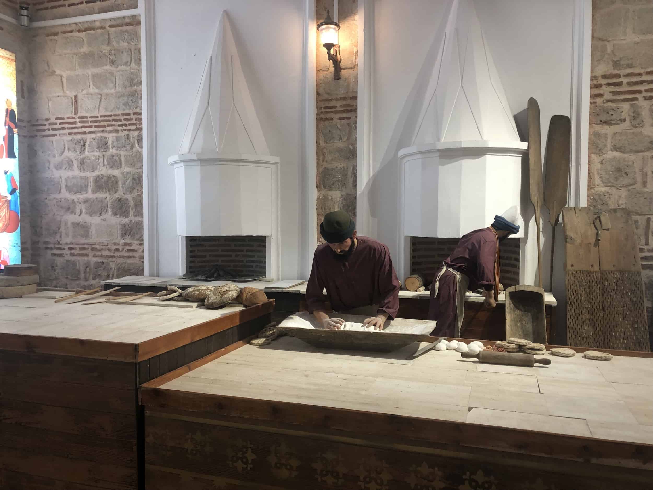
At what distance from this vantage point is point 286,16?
229 inches

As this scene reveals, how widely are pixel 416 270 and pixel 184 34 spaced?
4174mm

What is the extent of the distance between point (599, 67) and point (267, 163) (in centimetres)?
367

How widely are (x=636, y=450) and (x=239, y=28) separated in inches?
232

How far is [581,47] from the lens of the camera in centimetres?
493

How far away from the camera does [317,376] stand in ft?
8.12

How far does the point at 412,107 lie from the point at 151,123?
11.0 ft

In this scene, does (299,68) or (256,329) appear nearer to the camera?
(256,329)

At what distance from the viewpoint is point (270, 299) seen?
3777 millimetres

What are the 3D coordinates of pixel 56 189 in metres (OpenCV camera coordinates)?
(-3.76, -0.77, 6.80)

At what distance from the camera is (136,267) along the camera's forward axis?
6539 millimetres

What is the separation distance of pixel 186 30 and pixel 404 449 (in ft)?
19.4

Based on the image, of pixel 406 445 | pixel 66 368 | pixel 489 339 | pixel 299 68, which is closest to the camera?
pixel 406 445

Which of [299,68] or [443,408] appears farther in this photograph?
[299,68]

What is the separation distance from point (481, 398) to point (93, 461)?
1924 mm

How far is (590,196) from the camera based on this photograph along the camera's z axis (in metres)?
4.96

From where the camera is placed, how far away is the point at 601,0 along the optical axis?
4906 mm

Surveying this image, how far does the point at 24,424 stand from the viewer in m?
2.60

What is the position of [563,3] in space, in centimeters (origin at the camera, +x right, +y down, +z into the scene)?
(244, -249, 503)

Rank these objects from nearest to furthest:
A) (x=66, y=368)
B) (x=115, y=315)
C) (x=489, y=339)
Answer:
(x=66, y=368) < (x=115, y=315) < (x=489, y=339)

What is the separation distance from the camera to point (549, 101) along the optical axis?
200 inches

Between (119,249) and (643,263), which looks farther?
(119,249)

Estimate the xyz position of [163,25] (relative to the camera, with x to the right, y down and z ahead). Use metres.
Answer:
(-2.10, -2.82, 6.29)
